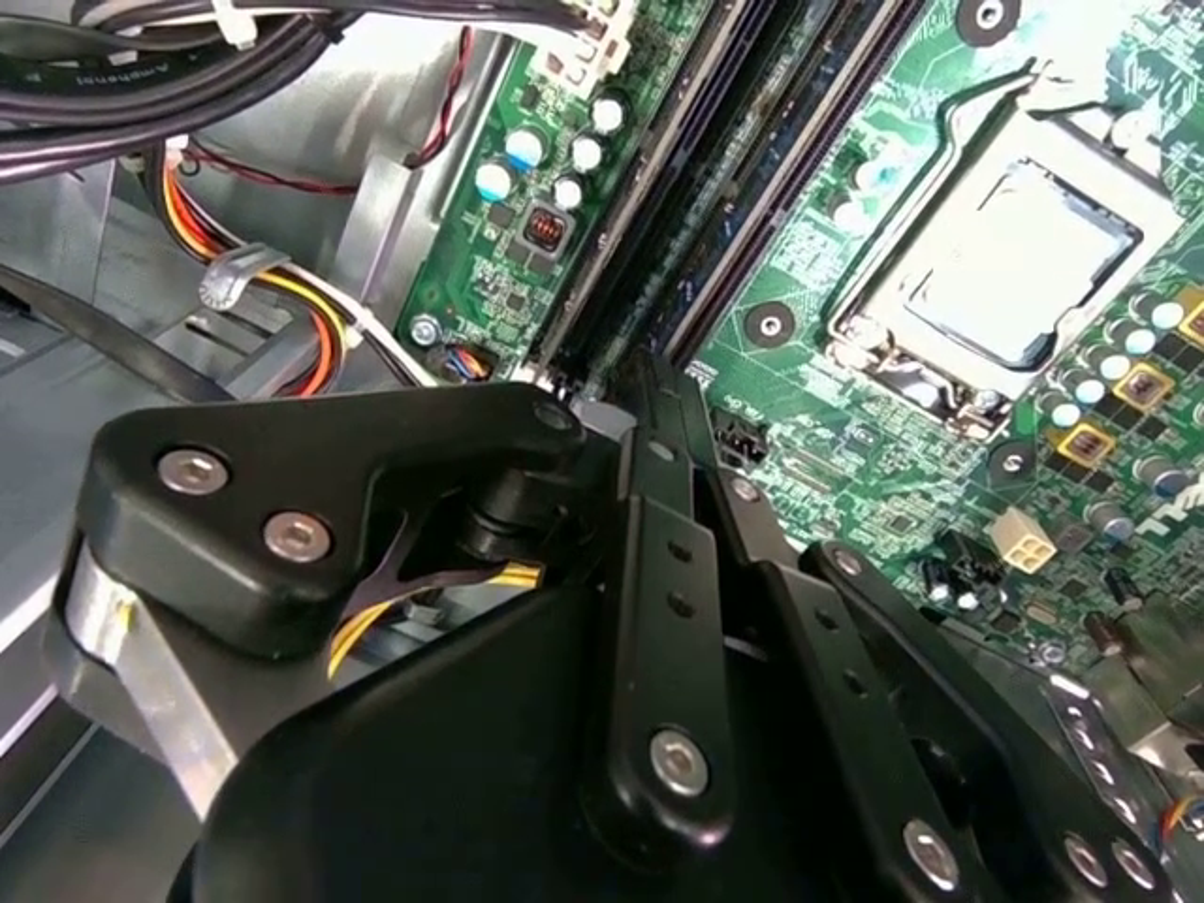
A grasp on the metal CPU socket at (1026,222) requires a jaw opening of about 5.2 cm.
